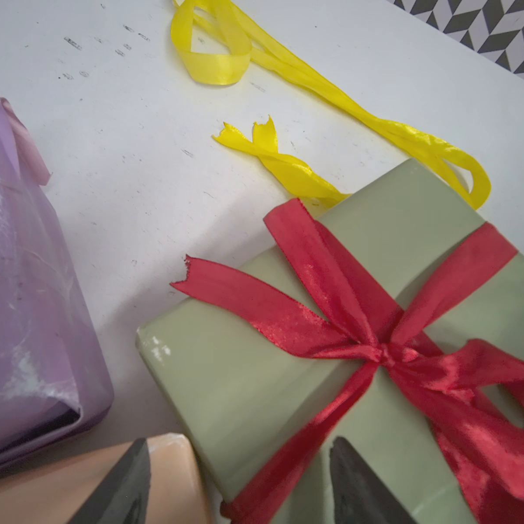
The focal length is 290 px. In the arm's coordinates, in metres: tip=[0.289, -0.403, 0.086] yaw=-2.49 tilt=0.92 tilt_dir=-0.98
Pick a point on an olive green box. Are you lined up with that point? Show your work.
Olive green box: pixel (234, 377)
Spot straight below the gripper: (218, 440)
Gap right in the picture ~ 0.007 m
Gap up in the picture ~ 0.020 m
Picture right, in the arm's axes = (cos(yaw), sin(yaw)) = (cos(-2.49), sin(-2.49)) = (-0.795, -0.606)
Picture up, in the arm's axes = (-sin(yaw), cos(yaw)) = (0.606, -0.795)
Move = gap right * picture right + gap up * picture up = 0.007 * (-0.795, -0.606) + 0.020 * (0.606, -0.795) = (0.007, -0.020) m
Target = tip + move = (0.289, -0.403) + (0.007, -0.020) = (0.296, -0.423) m
Distance to move = sqrt(0.007**2 + (-0.020)**2) = 0.021 m
Lined up (within 0.02 m)? 0.021 >= 0.02, so no
